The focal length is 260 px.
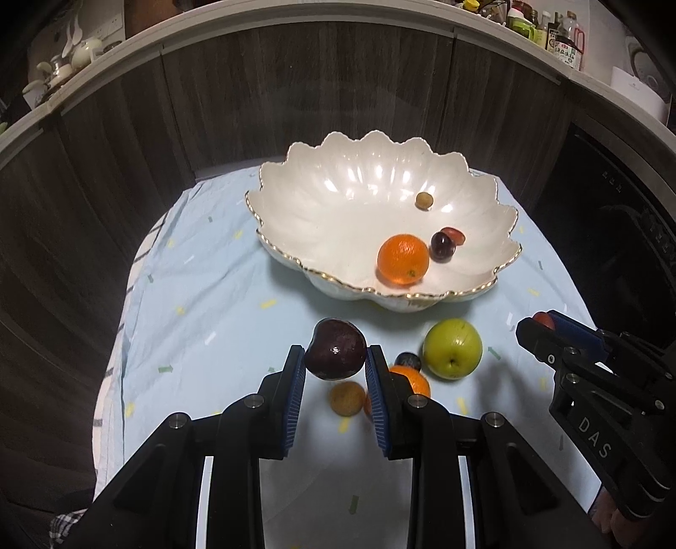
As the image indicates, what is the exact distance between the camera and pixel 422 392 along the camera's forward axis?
0.16m

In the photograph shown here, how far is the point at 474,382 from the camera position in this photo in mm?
186

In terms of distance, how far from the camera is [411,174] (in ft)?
1.08

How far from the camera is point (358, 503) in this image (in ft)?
0.44

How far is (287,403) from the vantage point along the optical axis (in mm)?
76

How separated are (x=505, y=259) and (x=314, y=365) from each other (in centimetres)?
19.6

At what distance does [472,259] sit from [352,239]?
0.13 m

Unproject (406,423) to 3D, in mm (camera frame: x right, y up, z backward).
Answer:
(22, -41, -69)

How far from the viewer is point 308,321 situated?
0.740ft

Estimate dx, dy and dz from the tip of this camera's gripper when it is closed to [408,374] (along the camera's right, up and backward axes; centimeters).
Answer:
(5.0, -2.5, -3.5)

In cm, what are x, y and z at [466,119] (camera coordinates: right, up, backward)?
(31.2, 39.7, -46.1)

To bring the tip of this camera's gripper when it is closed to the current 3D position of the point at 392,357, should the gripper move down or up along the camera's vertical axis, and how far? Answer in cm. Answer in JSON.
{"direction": "down", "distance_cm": 2.4}

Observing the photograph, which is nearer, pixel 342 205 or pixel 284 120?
pixel 342 205

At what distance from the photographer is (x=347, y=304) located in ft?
0.78

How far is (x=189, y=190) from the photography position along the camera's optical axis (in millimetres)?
364

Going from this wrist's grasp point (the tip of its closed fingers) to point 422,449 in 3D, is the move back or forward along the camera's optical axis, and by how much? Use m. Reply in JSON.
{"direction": "back", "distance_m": 0.077}

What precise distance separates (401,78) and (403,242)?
0.43m

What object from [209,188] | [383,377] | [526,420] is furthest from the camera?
[209,188]

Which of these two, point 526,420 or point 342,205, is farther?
point 342,205

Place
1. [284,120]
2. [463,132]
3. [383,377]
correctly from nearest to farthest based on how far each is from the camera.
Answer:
[383,377]
[284,120]
[463,132]

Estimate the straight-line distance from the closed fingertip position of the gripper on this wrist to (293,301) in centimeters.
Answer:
11.5

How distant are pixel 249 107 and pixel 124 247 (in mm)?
618

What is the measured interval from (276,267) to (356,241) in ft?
0.30

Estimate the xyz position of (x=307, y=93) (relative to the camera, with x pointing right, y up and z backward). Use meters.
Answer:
(-0.055, 0.388, -0.413)

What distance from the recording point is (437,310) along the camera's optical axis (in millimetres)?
231

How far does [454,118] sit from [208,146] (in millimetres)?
566

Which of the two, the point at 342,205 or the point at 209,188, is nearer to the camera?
the point at 342,205
